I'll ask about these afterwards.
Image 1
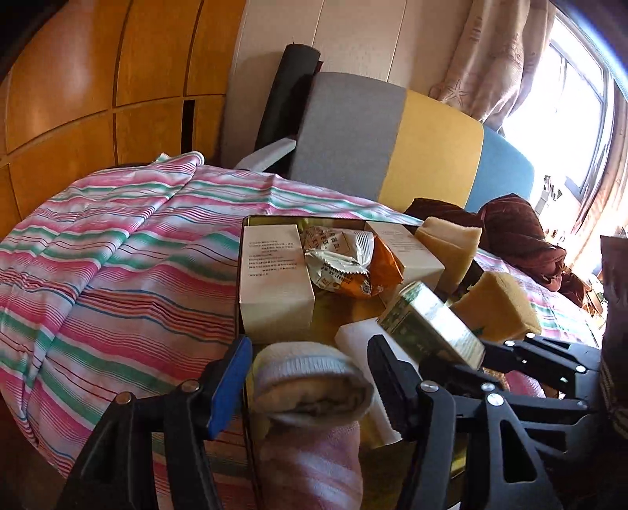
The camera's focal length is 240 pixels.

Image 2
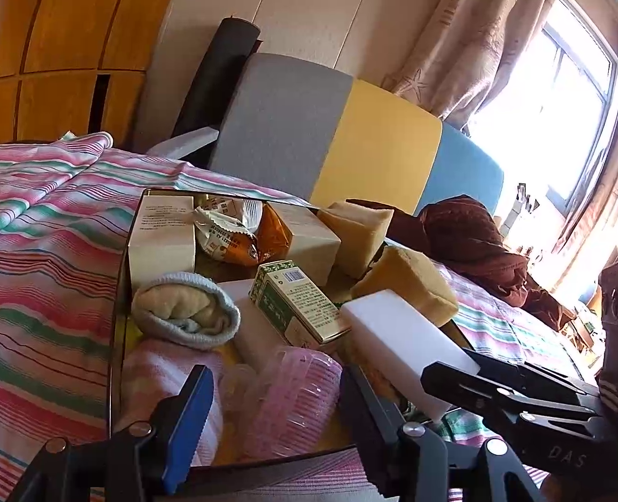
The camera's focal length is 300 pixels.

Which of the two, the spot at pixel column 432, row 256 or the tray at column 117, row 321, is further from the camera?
the spot at pixel column 432, row 256

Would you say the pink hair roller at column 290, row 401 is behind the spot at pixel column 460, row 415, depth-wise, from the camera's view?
no

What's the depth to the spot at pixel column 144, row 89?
110.2 cm

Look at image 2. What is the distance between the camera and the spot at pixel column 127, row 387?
10.9 cm

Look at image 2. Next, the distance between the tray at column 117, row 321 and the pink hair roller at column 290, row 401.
10.4 cm

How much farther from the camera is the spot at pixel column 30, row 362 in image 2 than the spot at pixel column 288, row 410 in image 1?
2.1 cm

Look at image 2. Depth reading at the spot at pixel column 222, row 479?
9.5 cm

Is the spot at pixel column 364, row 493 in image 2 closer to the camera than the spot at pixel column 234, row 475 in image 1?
no

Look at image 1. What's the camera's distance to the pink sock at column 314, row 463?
8.8 cm

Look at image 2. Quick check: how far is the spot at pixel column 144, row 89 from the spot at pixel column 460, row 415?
156.1 cm

